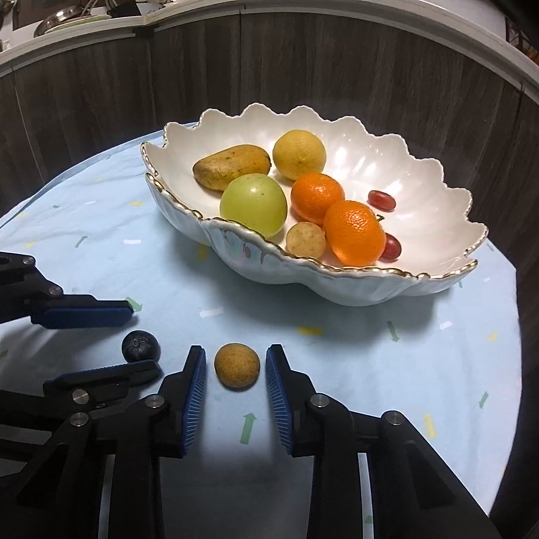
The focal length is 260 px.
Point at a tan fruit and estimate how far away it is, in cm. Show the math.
Position in the image: (236, 365)
Opposite edges: (214, 367), (260, 367)
Size in pixels = 260 − 214 = 46 px
Physical size ≈ 2.2 cm
Depth = focal length × physical size ÷ size in pixels = 260 × 2.2 ÷ 46 = 12.4 cm
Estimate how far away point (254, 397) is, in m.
0.118
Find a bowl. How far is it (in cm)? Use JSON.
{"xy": [313, 282], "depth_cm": 11.0}
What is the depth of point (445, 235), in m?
0.147
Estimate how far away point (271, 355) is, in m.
0.110
